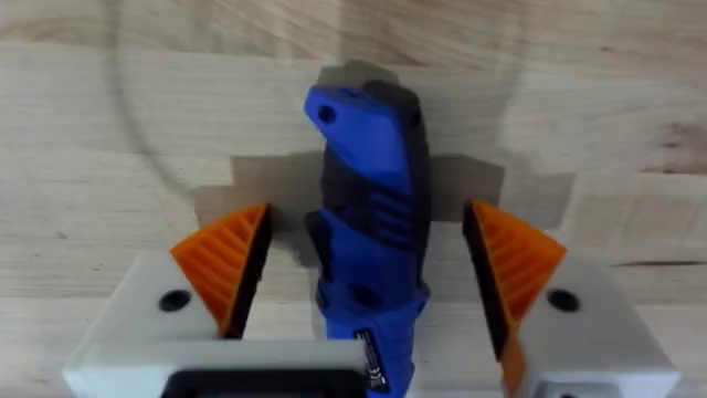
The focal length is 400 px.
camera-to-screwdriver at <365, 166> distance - 15 cm
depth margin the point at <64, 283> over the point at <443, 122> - 4 cm
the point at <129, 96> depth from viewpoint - 17 cm
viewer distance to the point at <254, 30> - 16 cm
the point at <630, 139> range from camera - 19 cm
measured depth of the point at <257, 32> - 16 cm
